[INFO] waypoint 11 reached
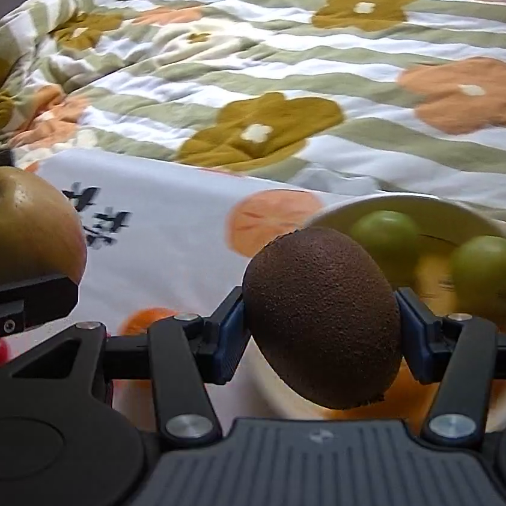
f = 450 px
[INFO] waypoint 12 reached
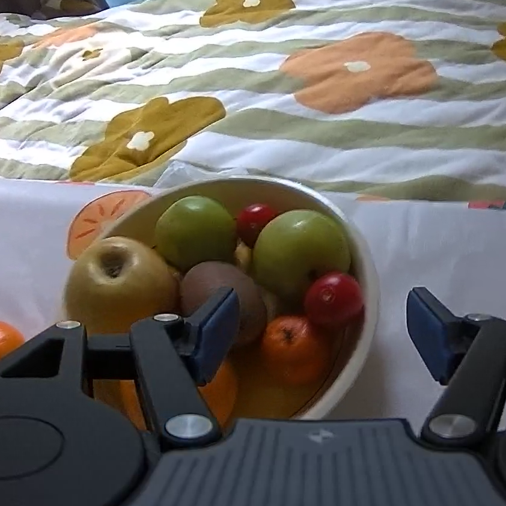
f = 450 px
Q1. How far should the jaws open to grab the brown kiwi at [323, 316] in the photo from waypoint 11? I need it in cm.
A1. 4.2 centimeters wide.

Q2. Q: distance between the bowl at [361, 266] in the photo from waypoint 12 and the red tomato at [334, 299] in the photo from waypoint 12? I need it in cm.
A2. Roughly 3.3 centimeters in a straight line.

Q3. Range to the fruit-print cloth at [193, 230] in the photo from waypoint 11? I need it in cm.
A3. I'd say 39.4 centimeters.

